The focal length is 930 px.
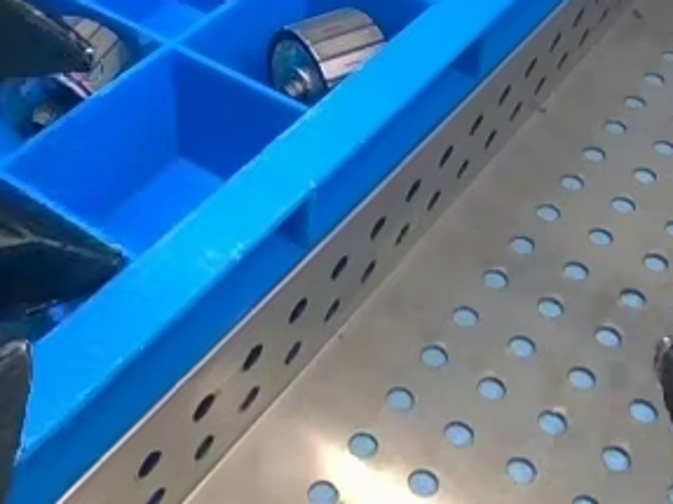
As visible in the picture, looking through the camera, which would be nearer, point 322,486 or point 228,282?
point 228,282

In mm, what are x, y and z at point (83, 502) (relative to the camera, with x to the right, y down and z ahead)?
(-43, 43, 154)

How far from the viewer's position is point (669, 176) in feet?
0.935

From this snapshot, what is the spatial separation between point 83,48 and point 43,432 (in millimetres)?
103

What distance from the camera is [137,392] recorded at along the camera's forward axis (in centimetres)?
15.7

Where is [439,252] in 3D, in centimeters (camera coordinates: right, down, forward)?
(2.7, 0.0, 25.4)

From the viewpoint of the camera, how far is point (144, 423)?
16.0 centimetres

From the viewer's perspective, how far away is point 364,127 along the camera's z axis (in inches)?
7.58

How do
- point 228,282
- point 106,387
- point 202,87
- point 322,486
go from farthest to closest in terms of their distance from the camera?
point 202,87
point 322,486
point 228,282
point 106,387

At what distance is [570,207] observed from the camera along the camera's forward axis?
0.271 meters

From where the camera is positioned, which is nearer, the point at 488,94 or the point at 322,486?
the point at 322,486

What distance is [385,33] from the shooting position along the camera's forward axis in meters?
0.265

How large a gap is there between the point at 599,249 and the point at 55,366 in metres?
0.167

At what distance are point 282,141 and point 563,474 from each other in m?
0.098

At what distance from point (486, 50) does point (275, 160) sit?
77mm

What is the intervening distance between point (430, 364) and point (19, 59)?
0.119m

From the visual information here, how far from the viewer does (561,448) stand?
0.217 m

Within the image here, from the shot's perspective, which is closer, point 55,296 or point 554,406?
point 55,296

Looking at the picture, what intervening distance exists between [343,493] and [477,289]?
7.0 cm

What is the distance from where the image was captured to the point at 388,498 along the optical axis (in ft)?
0.667

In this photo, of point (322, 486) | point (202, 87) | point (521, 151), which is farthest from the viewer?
point (521, 151)

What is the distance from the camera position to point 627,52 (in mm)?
323

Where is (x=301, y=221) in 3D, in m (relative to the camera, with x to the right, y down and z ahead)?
(-0.007, -0.006, 0.184)
